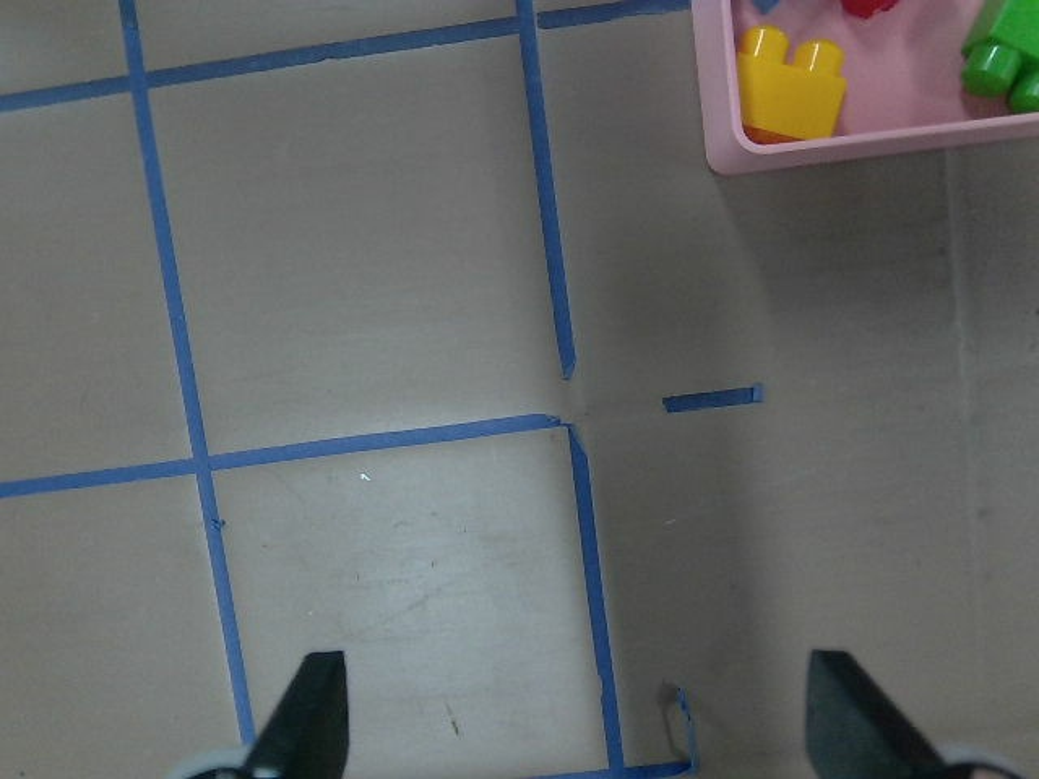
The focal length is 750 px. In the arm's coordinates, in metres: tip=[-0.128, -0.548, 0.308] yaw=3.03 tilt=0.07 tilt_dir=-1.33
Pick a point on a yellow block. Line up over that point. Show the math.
Yellow block: pixel (796, 98)
Spot straight below the gripper: (559, 459)
Gap right in the image ≈ 0.133 m
Gap up in the image ≈ 0.205 m
Image right, in the arm's axes = (cos(yaw), sin(yaw)) = (cos(3.03), sin(3.03)) = (-0.994, 0.111)
Image up, in the arm's axes = (-sin(yaw), cos(yaw)) = (-0.111, -0.994)
Move = gap right · image right + gap up · image up = 0.133 · (-0.994, 0.111) + 0.205 · (-0.111, -0.994) = (-0.155, -0.189) m
Target = tip + move = (-0.128, -0.548) + (-0.155, -0.189) = (-0.283, -0.737) m
Distance to move = √((-0.155)² + (-0.189)²) = 0.244 m
Already lined up (within 0.02 m)? 0.244 ≥ 0.02, so no
